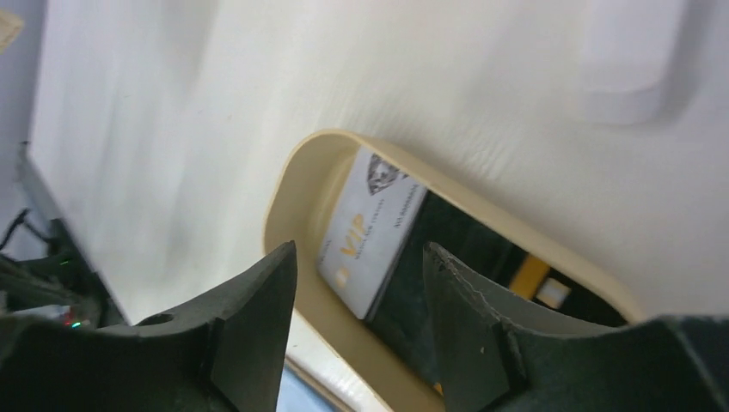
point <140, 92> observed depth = 39.0 cm
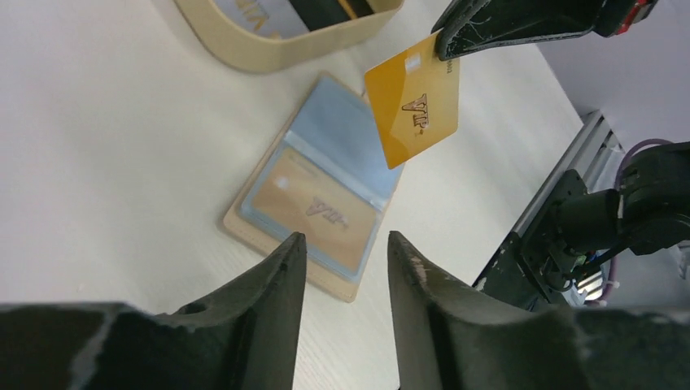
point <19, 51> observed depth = 18.7 cm
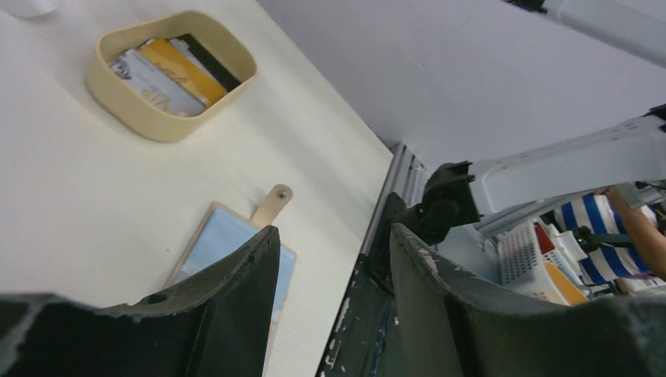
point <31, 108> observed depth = 25.3 cm
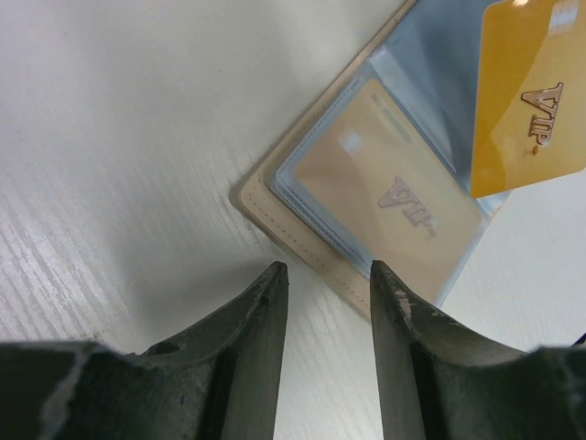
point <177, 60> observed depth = 13.5 cm
